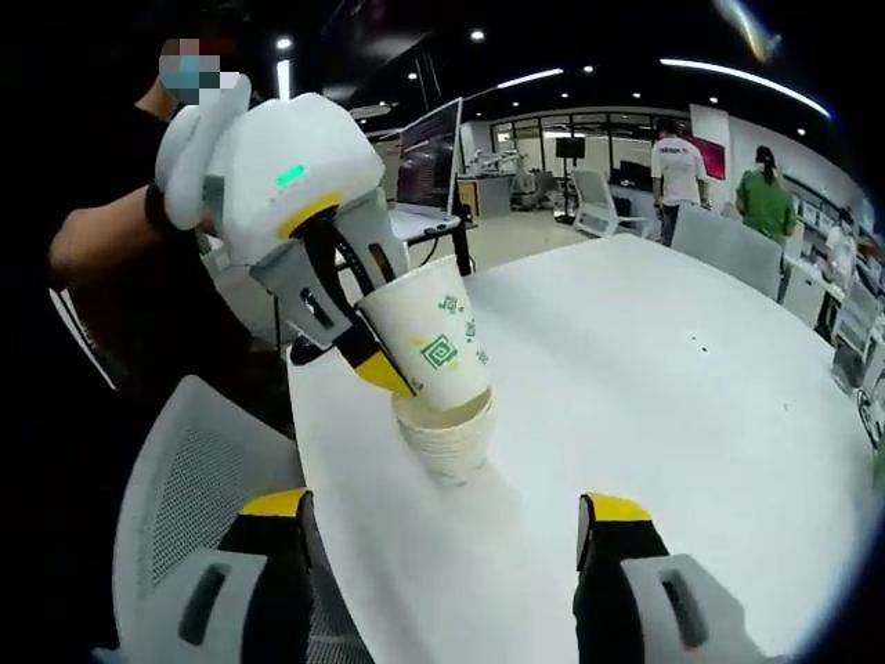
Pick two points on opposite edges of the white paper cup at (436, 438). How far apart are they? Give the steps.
Physical span ≈ 6.1 cm
Edges: (407, 441), (490, 435)
Apparent span = √((490 - 407)² + (441 - 435)²) = 83 px
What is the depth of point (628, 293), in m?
0.53
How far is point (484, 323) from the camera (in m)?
0.50
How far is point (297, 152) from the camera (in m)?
0.07
